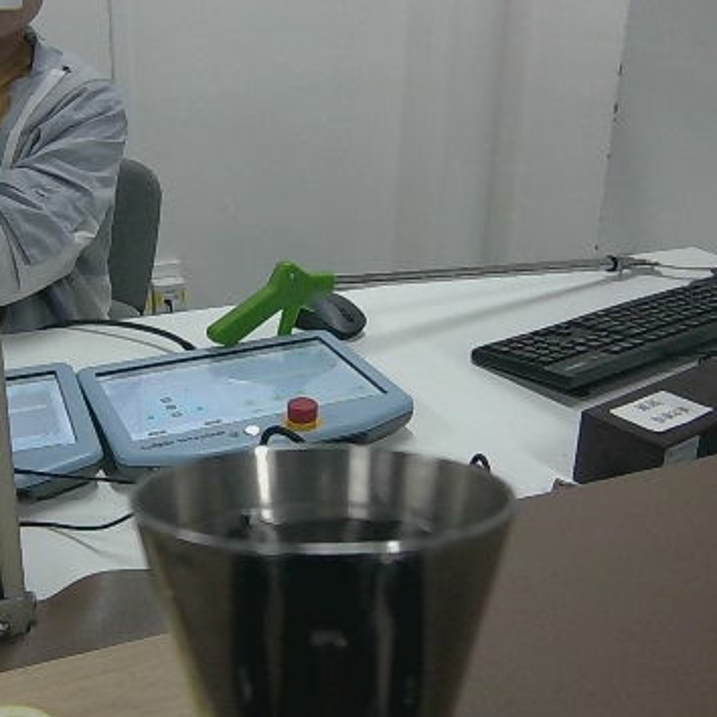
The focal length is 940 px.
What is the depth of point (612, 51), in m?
2.077
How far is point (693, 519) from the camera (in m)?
0.599
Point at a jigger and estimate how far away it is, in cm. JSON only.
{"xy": [325, 574], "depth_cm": 9.5}
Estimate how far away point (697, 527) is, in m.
0.589
